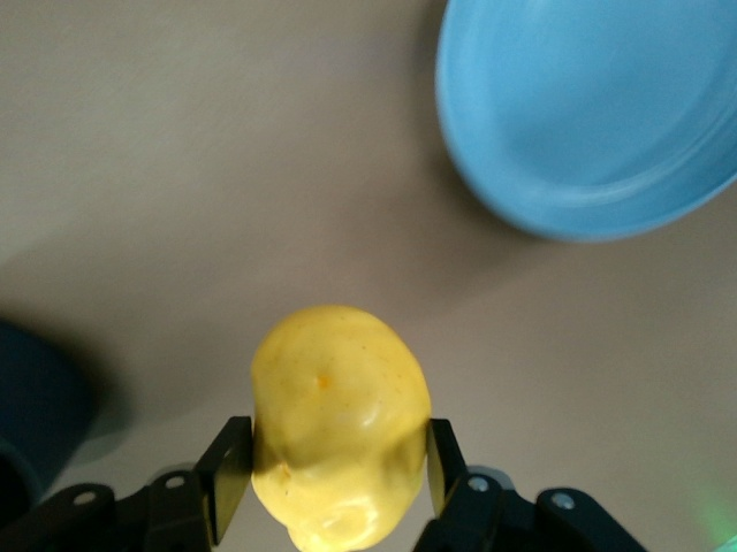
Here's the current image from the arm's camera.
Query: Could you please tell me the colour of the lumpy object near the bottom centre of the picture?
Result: The lumpy object is yellow.
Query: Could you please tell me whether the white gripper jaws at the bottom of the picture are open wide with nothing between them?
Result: The gripper jaws are actually black rather than white, and they are holding something between them.
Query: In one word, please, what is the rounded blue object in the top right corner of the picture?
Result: Dish
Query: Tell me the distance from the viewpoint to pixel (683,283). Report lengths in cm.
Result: 31.5
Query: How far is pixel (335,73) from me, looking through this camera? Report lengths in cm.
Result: 25.0
